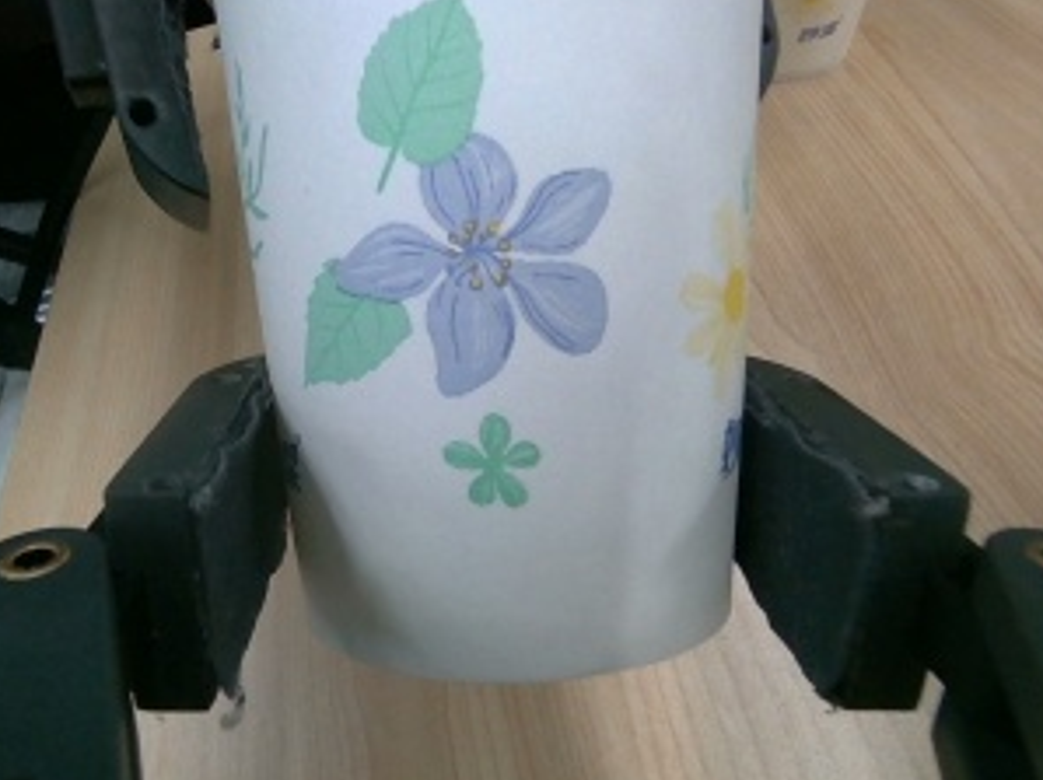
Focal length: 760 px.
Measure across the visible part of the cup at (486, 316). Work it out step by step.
Physical span ≈ 4.9 cm
Edges: (264, 316), (743, 316)
Span in pixels = 743 − 264 = 479 px
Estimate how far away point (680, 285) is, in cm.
7.1
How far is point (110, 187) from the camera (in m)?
0.346
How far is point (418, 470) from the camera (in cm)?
7.4
